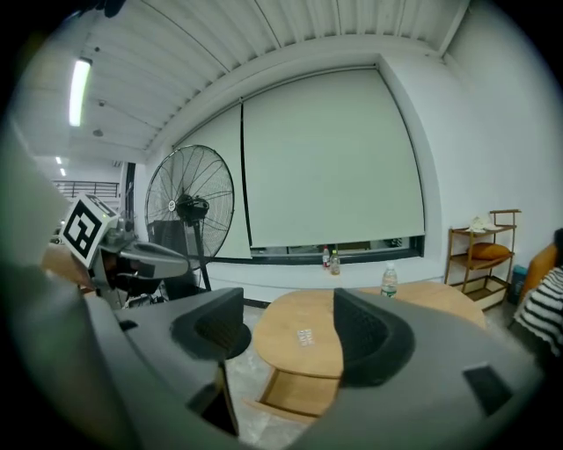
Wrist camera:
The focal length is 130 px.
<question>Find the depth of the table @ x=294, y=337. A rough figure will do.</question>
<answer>About 0.4 metres.</answer>
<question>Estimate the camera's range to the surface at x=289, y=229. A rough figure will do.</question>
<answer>About 1.3 metres from the camera.</answer>
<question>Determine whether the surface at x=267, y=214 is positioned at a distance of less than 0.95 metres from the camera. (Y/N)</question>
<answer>N.</answer>
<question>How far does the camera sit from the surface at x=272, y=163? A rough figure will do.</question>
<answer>The depth is 1.3 metres.</answer>
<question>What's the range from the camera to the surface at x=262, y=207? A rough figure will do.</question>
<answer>1.4 metres.</answer>
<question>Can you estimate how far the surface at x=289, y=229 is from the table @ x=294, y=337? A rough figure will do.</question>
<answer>Around 1.0 metres.</answer>
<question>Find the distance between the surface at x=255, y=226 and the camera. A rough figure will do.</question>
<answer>1.4 metres, roughly.</answer>
